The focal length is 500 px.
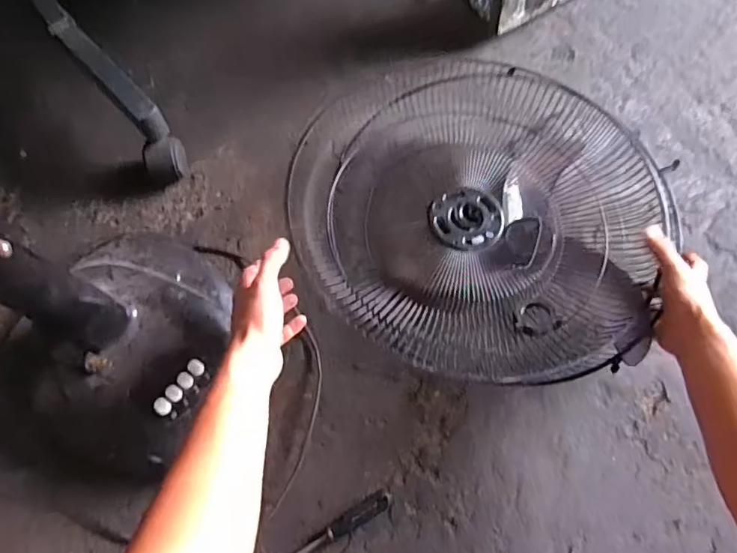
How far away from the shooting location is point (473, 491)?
1.933ft

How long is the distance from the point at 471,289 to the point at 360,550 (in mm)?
327

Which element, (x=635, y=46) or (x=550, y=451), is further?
(x=635, y=46)

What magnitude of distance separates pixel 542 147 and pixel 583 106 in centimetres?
7.4

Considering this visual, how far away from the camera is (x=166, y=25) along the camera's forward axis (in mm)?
819

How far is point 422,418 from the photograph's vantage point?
62.2 cm

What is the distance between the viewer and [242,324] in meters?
0.440

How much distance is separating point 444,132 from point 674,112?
1.255ft

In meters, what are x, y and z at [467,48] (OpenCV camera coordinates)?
(0.164, -0.377, 0.822)

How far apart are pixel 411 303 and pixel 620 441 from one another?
0.314 metres

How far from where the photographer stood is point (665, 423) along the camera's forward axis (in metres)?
0.619

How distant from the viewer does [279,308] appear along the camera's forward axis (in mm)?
458

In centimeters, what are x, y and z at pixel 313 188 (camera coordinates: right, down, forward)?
(-6.8, -10.8, 61.2)

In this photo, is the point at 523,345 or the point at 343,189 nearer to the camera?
the point at 523,345

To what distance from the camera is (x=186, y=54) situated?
807mm

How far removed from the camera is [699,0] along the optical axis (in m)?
0.896

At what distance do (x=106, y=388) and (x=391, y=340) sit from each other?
1.073 feet

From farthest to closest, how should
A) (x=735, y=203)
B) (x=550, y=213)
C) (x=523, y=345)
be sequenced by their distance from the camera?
(x=735, y=203) → (x=550, y=213) → (x=523, y=345)

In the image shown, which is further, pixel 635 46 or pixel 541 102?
pixel 635 46

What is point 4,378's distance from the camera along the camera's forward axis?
1.932 ft

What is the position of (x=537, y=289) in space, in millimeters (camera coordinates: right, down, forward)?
(202, 16, 596)

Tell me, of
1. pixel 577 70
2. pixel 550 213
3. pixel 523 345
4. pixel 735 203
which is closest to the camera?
pixel 523 345

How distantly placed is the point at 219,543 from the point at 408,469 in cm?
32.0
